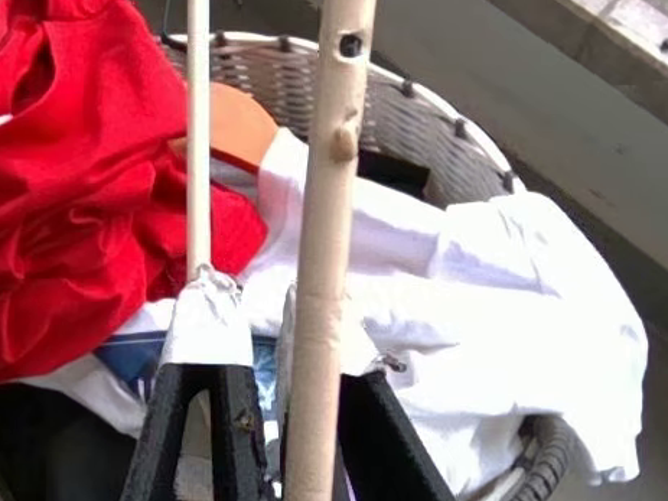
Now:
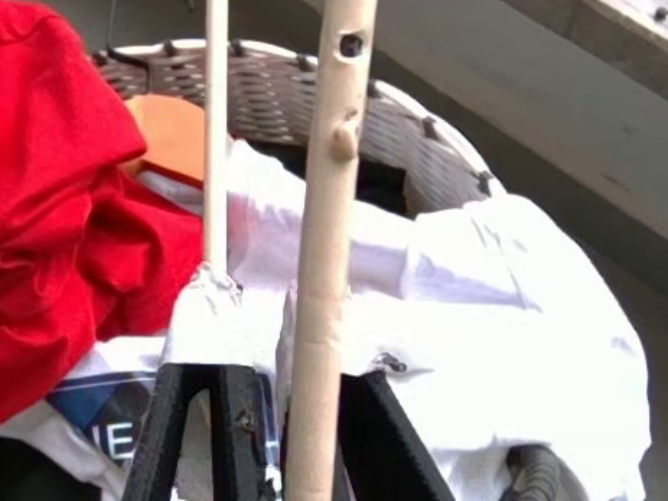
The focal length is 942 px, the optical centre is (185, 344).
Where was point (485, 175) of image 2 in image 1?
[508, 174]
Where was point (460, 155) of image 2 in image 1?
[488, 155]
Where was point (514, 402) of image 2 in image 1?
[530, 376]
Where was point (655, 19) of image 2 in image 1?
[661, 49]
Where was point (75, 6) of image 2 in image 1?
out of view
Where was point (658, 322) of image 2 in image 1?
hidden
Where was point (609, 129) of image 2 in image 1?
[607, 149]
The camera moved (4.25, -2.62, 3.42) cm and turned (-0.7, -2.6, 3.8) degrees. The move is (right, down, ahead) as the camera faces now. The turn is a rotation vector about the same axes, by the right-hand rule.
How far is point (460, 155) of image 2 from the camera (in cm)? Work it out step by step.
Match in image 1: (488, 155)
Lens distortion: small
Without the rotation = (488, 155) rotated by (0.7, 2.6, -3.8) degrees = (523, 118)
Disparity in x = 523 − 460 = 63 px
Pixels from centre = 523 − 185 = 338 px
Depth = (focal length × move right − pixels from centre × move ahead) / disparity = (942 × 4.25 − 338 × 3.42) / 63 = (4003.5 − 1155.96) / 63 = 2847.54 / 63 = 45.2 cm
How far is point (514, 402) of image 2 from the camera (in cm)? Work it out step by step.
Match in image 1: (530, 376)
Lens distortion: small
Without the rotation = (530, 376) rotated by (0.7, 2.6, -3.8) degrees = (580, 340)
Disparity in x = 580 − 514 = 66 px
Pixels from centre = 580 − 185 = 395 px
Depth = (focal length × move right − pixels from centre × move ahead) / disparity = (942 × 4.25 − 395 × 3.42) / 66 = (4003.5 − 1350.9) / 66 = 2652.6 / 66 = 40.2 cm
